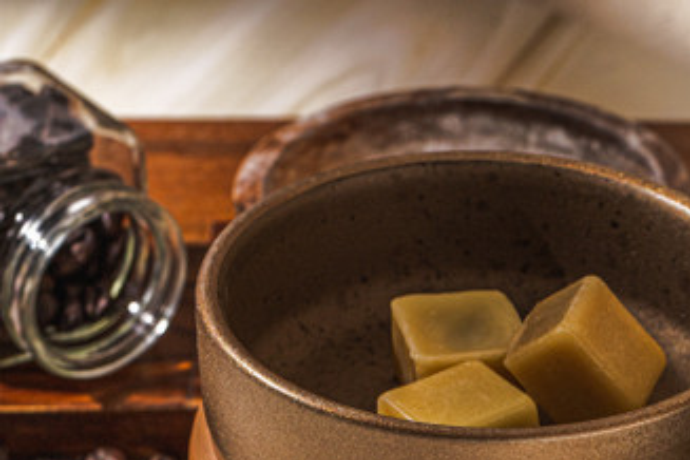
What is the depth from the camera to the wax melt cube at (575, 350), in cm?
69.9
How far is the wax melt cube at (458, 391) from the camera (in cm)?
68.1
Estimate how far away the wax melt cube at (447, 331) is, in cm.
71.9
